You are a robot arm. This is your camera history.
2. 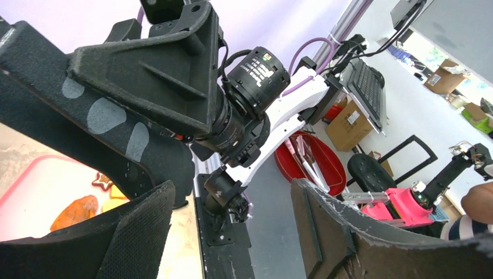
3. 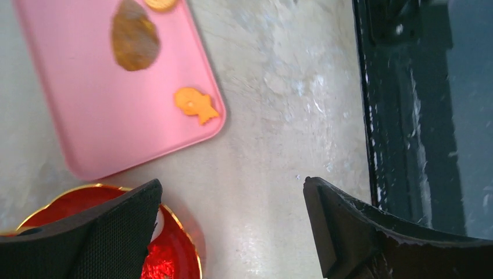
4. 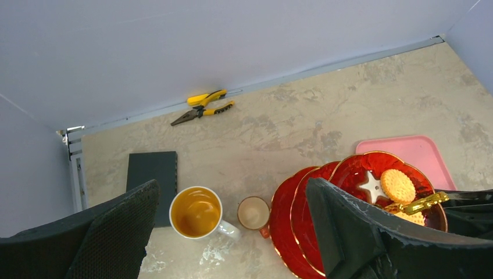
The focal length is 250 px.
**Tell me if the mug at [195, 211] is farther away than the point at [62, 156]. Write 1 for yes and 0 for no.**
0

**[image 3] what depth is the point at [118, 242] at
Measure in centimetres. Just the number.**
10.0

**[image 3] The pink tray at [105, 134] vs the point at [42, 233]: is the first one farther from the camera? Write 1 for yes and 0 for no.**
1

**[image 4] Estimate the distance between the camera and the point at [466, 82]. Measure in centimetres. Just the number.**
74.0

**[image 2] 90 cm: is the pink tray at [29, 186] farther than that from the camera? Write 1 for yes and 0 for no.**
0

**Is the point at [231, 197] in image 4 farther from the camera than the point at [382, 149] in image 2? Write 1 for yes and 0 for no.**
0

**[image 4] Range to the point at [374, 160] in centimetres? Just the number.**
34.5

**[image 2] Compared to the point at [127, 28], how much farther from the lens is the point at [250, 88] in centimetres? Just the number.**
6.4

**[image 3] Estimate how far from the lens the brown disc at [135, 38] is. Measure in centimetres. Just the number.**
32.4

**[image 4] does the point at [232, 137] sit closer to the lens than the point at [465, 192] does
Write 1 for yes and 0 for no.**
0

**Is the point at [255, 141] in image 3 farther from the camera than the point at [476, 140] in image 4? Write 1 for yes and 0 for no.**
0

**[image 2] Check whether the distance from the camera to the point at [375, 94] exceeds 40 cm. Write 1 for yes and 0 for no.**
1

